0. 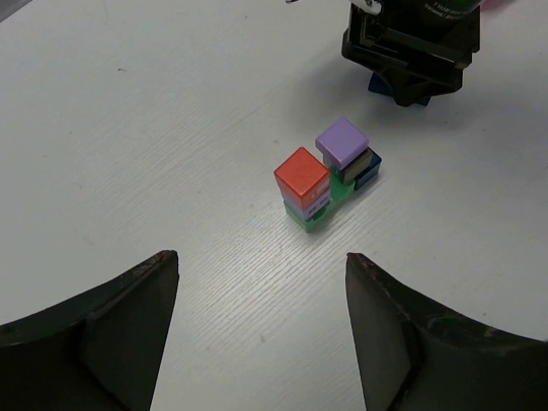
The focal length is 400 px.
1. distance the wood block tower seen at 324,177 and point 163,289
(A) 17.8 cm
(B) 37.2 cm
(A) 17.8 cm
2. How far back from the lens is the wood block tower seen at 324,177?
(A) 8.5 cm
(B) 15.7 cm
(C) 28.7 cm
(C) 28.7 cm
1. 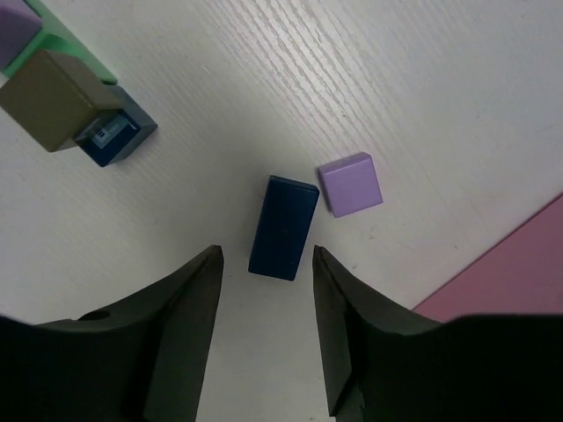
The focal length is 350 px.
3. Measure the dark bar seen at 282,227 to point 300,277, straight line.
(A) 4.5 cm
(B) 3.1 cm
(A) 4.5 cm
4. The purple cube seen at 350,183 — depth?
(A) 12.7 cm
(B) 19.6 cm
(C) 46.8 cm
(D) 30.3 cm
(B) 19.6 cm
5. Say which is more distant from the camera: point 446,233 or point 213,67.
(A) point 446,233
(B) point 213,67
(A) point 446,233
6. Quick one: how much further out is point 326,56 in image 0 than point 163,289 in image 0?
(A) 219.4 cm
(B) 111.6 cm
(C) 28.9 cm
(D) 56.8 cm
(C) 28.9 cm
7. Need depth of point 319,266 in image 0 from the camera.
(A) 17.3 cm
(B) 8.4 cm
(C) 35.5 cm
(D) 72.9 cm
(C) 35.5 cm
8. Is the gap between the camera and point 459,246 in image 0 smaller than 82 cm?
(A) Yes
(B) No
(A) Yes
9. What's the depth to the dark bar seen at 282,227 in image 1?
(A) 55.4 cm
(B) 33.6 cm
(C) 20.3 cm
(C) 20.3 cm
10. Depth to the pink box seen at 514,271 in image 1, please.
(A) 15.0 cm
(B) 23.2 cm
(B) 23.2 cm
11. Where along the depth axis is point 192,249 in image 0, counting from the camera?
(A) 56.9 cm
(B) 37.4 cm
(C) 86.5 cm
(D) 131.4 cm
(B) 37.4 cm
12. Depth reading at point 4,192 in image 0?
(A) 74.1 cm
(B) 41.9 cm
(B) 41.9 cm
